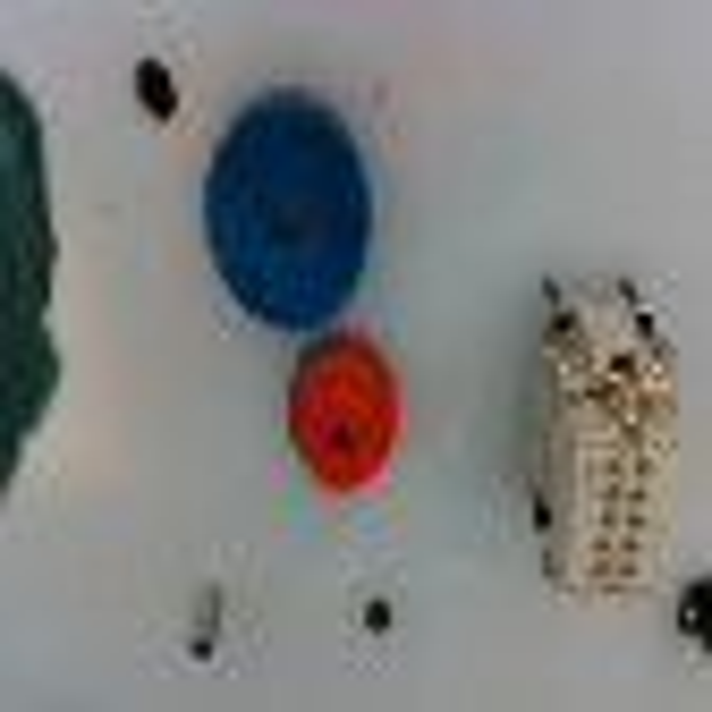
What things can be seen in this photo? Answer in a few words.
Blue disc, red stepped round part, beige connector block, small dark parts, dark green edge

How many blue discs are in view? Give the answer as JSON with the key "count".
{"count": 1}

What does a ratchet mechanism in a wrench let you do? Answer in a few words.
Turn a fastener without repositioning the wrench

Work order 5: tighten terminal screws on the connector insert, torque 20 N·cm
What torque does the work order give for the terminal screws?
The work order gives a torque of 20 N·cm.

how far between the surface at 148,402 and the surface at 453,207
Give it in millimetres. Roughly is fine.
Around 174 mm, point to point.

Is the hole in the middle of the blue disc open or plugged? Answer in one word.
Open

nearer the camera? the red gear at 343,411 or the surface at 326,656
I'd say the red gear at 343,411.

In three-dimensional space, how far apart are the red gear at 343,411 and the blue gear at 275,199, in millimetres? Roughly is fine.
It's about 91 mm.

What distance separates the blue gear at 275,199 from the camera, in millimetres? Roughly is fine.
Roughly 248 mm from the viewpoint.

